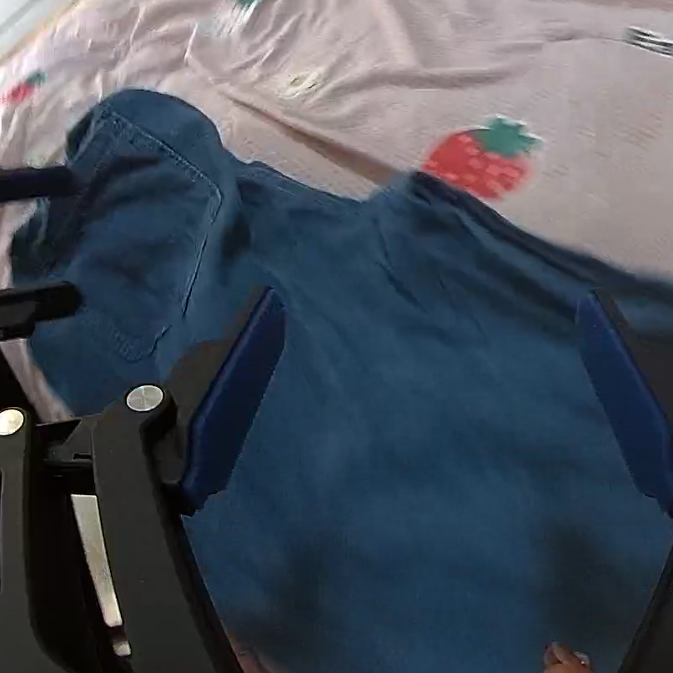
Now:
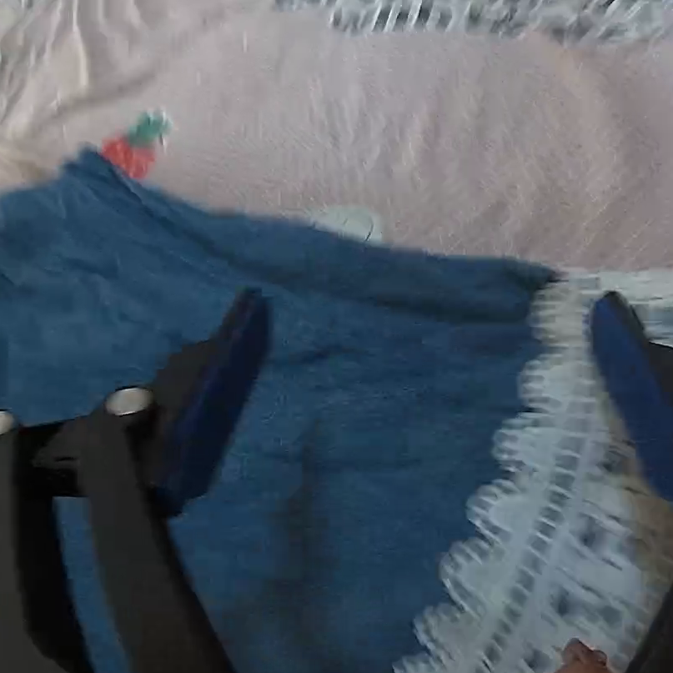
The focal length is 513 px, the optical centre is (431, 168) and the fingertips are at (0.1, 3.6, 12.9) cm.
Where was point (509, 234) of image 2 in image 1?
out of view
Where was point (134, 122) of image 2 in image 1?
[489, 124]
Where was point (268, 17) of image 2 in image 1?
[629, 56]
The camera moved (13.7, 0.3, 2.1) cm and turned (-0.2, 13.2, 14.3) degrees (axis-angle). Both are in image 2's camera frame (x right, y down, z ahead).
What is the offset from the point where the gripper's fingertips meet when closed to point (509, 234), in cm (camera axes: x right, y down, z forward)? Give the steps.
Same point in image 1: out of view, so can't triangulate
Depth by eye ≈ 17.6 cm
Right of the camera = (x - centre x) · depth / focal length = (509 - 431) · 17.6 / 513 = 2.7 cm
Down from the camera = (y - centre y) · depth / focal length = (234 - 168) · 17.6 / 513 = 2.3 cm
From the fingertips = (right, down, depth) - fingertips = (2.7, 2.3, 17.6) - (0.1, 3.6, 12.9) = (2.6, -1.3, 4.7) cm
Would closing now pinch that exact spot? no
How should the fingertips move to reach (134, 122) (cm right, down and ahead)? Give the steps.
Same point in image 1: (489, 124)
Lens distortion: too large to triangulate
Depth by eye ≈ 27.0 cm
Right of the camera ≈ -17.8 cm
Down from the camera ≈ -2.8 cm
From the fingertips = (right, down, depth) - fingertips = (-17.8, -2.8, 27.0) - (0.1, 3.6, 12.9) = (-17.9, -6.4, 14.1) cm
Would closing now pinch that exact spot? no
